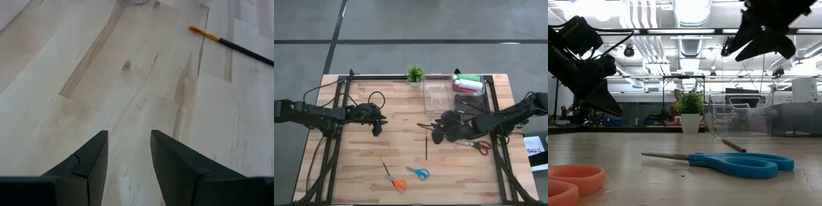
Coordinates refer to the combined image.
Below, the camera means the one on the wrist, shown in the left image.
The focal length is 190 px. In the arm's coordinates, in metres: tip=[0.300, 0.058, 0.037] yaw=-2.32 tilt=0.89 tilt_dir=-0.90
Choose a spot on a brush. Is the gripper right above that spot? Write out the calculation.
Brush: at (241, 49)
Spot straight below the gripper: (115, 159)
Gap right in the picture ≈ 0.184 m
Gap up in the picture ≈ 0.162 m
Picture right, in the arm's axes = (cos(yaw), sin(yaw)) = (cos(-2.32), sin(-2.32)) = (-0.681, -0.732)
Picture up, in the arm's axes = (-sin(yaw), cos(yaw)) = (0.732, -0.681)
Move = gap right · picture right + gap up · picture up = 0.184 · (-0.681, -0.732) + 0.162 · (0.732, -0.681) = (-0.007, -0.245) m
New position = tip + move = (0.300, 0.058) + (-0.007, -0.245) = (0.293, -0.187) m
Length of the move = √((-0.007)² + (-0.245)²) = 0.245 m
Lined up (within 0.02 m)? 0.245 ≥ 0.02, so no
